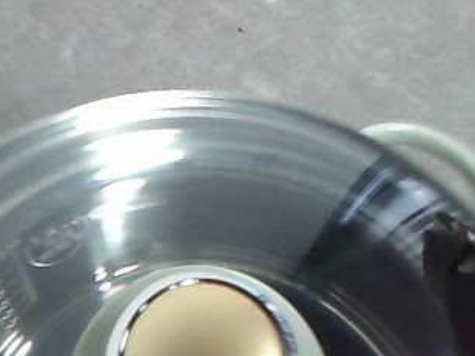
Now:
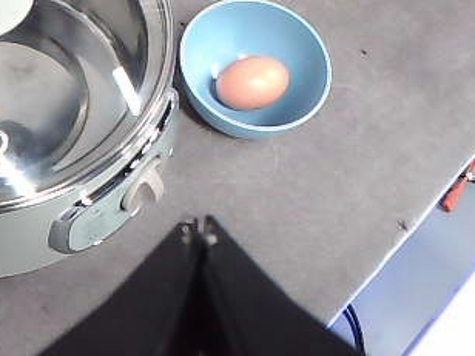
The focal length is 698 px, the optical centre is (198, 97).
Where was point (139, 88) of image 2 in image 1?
out of view
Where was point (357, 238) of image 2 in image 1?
out of view
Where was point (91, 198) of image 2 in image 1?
out of view
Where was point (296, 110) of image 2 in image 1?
out of view
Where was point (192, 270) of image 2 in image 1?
on the gripper
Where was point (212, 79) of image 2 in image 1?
out of view
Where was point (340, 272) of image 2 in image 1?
out of view
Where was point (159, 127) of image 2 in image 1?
out of view
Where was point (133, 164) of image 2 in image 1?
out of view
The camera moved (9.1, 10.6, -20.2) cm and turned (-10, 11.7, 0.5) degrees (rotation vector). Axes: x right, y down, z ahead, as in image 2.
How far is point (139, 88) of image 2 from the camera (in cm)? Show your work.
Same point in image 1: out of view, so can't triangulate
Estimated depth ≈ 42.8 cm
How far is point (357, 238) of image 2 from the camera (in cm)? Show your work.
Same point in image 1: out of view, so can't triangulate
Estimated depth ≈ 53.8 cm
